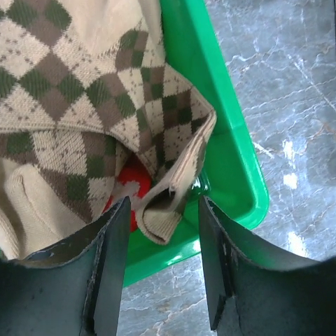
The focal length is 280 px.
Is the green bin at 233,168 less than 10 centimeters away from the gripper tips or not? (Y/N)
Y
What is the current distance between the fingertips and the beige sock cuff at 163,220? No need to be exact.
About 2 centimeters
